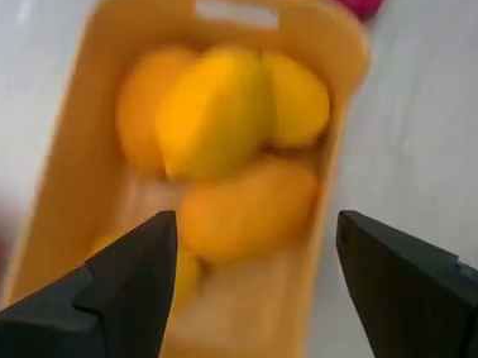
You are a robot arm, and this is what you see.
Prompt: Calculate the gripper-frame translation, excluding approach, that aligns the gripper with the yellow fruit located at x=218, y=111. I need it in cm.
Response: 1.1 cm to the left, 1.4 cm up

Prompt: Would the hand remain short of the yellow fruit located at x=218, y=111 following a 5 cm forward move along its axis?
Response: yep

